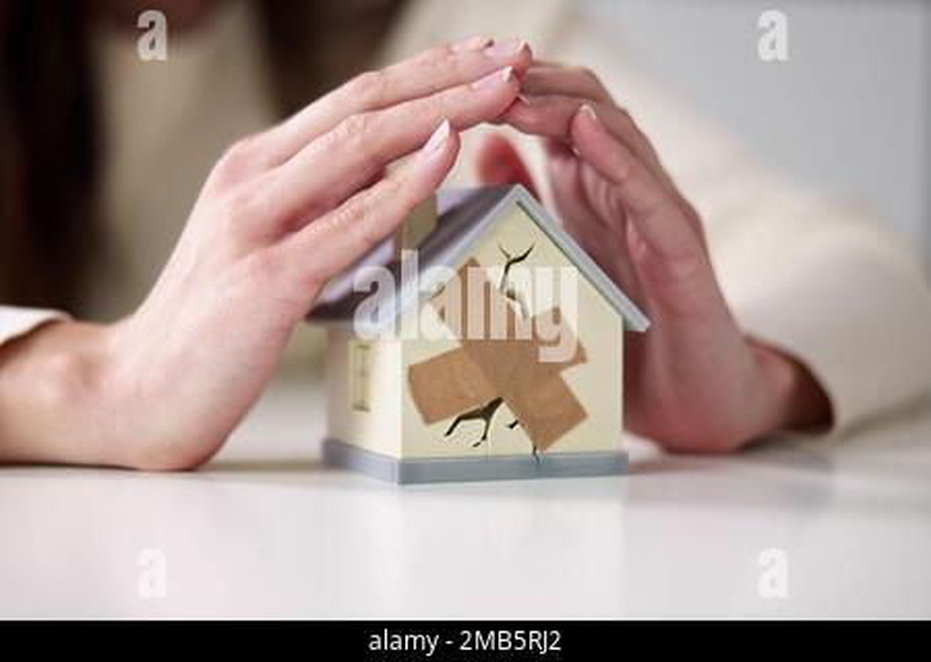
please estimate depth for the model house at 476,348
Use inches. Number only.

25.1

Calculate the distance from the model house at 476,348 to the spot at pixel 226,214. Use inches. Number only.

3.1

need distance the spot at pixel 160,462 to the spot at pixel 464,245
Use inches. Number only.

4.4

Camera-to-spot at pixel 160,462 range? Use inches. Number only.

26.1

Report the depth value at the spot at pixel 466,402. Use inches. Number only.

25.1

